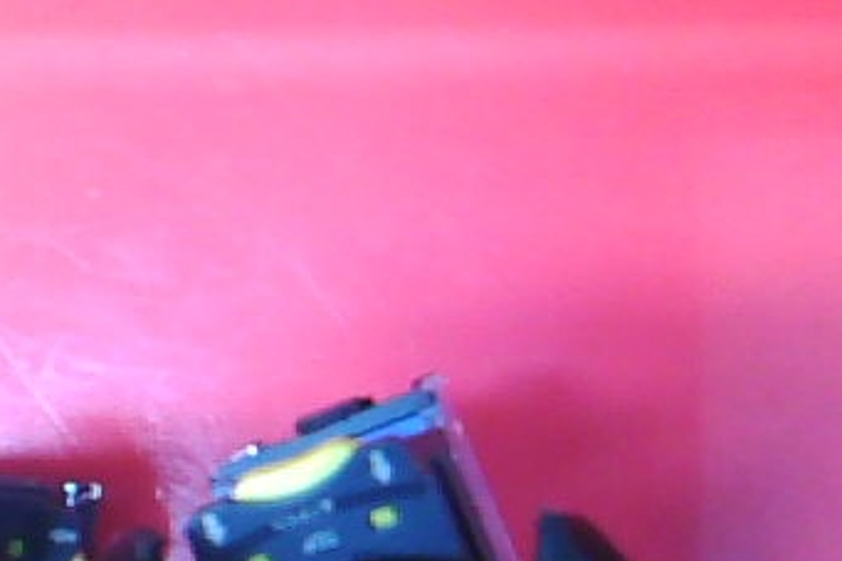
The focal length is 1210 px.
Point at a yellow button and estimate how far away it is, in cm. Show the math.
Location: (270, 483)
Edges: (236, 497), (354, 452)
Span in the image = sqrt((354 - 236)**2 + (497 - 452)**2) = 126 px
Real span ~ 1.2 cm
Depth = focal length * real span / span in the image = 1210 * 1.2 / 126 = 11.5 cm
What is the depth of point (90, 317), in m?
0.195
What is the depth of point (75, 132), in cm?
20.0
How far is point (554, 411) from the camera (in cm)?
19.4
